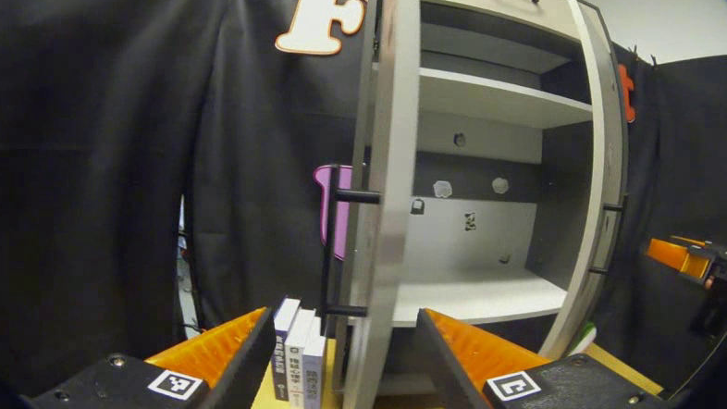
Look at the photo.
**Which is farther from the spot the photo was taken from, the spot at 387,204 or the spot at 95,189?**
spot at 95,189

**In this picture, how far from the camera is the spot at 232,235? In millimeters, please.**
732

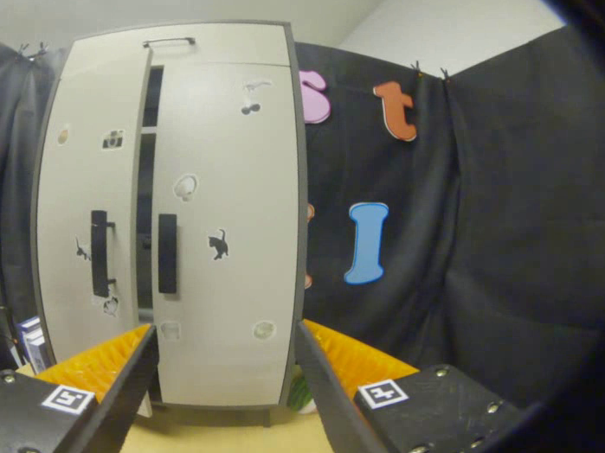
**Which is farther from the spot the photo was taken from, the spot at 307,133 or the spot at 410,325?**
spot at 410,325

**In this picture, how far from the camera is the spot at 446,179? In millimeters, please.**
1022

